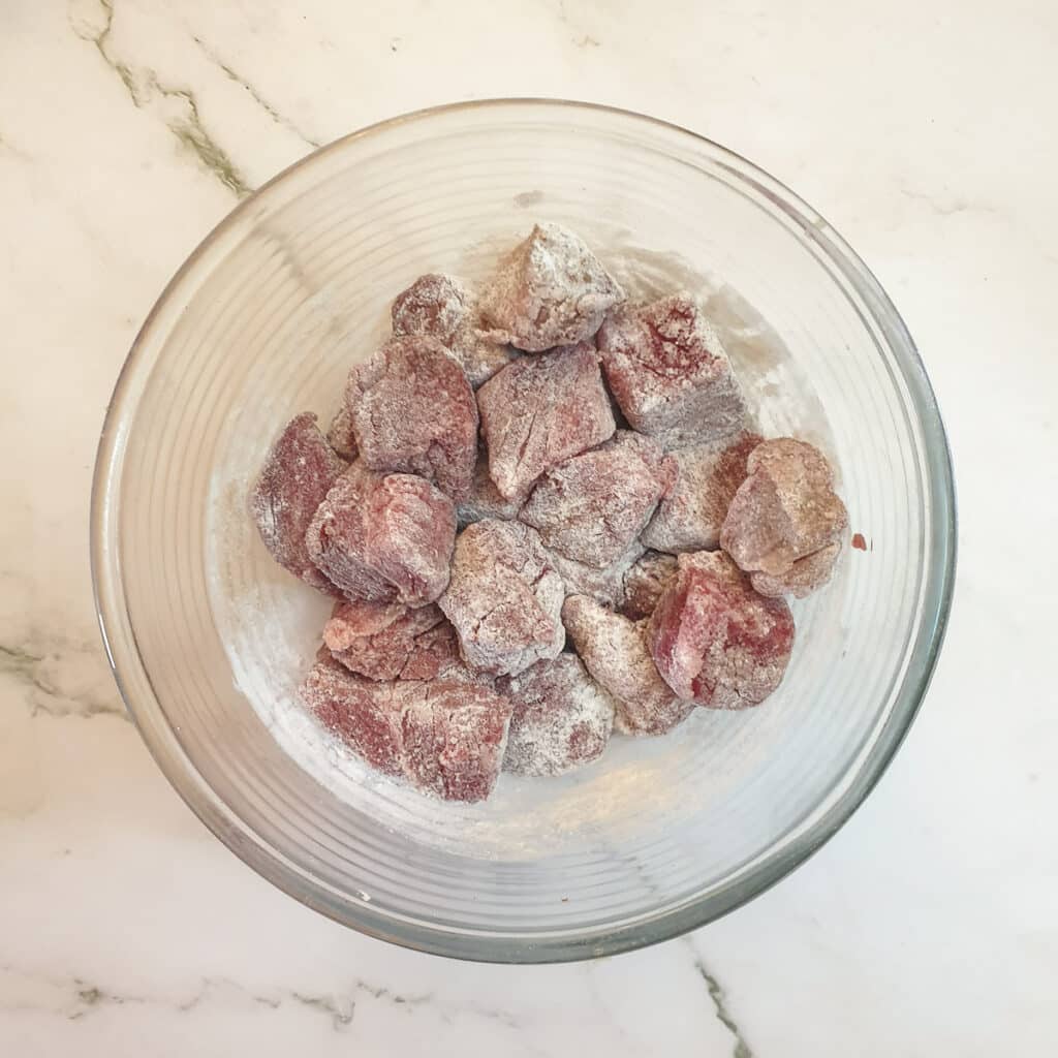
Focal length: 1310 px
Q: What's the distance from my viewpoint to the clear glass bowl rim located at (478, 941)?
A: 346 millimetres.
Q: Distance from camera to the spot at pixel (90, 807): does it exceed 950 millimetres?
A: Nope.
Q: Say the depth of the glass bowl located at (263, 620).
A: 367 millimetres.
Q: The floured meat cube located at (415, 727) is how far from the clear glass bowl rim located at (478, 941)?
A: 61 millimetres.
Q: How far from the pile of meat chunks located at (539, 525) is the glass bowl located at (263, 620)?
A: 84 millimetres.
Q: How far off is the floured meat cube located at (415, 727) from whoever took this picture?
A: 338 millimetres.
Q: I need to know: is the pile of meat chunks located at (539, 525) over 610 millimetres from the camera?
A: Nope.
